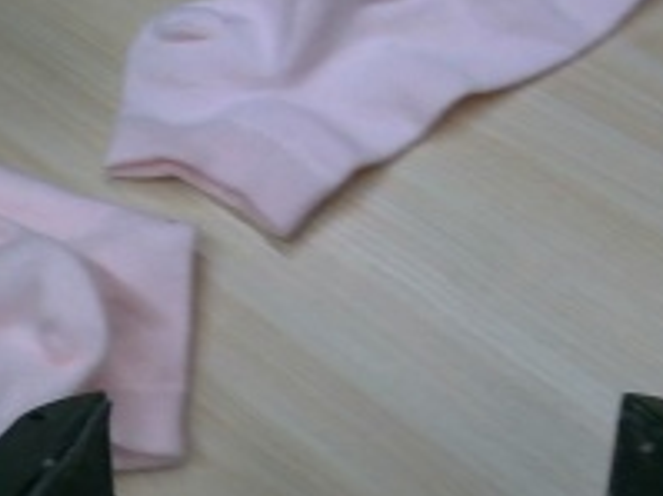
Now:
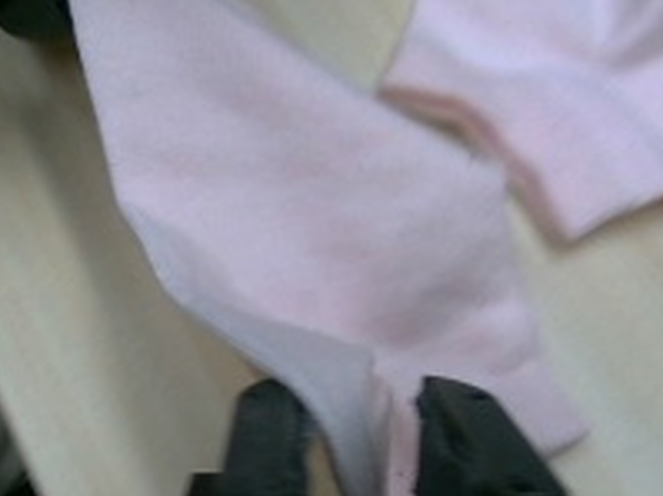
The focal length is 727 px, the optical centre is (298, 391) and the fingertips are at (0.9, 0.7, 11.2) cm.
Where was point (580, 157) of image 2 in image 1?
[276, 166]
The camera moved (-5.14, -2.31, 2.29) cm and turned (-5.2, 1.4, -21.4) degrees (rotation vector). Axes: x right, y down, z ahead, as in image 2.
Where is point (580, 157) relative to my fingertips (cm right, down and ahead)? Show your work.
In image 1: (276, 166)
Lens distortion: small
With the camera's turn undone = (276, 166) rotated by (5.2, -1.4, 21.4) degrees = (356, 98)
Shift in x = 356 - 580 = -224 px
Pixels from centre = 356 - 298 = 58 px
Depth = (focal length * move right - pixels from centre * move ahead) / shift = (727 * (-5.14) - 58 * 2.29) / (-224) = (-3736.78 - 132.82) / (-224) = -3869.6 / (-224) = 17.3 cm
Right of the camera = (x - centre x) * depth / focal length = (580 - 298) * 17.3 / 727 = 6.7 cm
Down from the camera = (y - centre y) * depth / focal length = (157 - 391) * 17.3 / 727 = -5.6 cm
Offset = (right, down, depth) - fingertips = (6.7, -5.6, 17.3) - (0.9, 0.7, 11.2) = (5.8, -6.3, 6.1) cm
Between the fingers? no
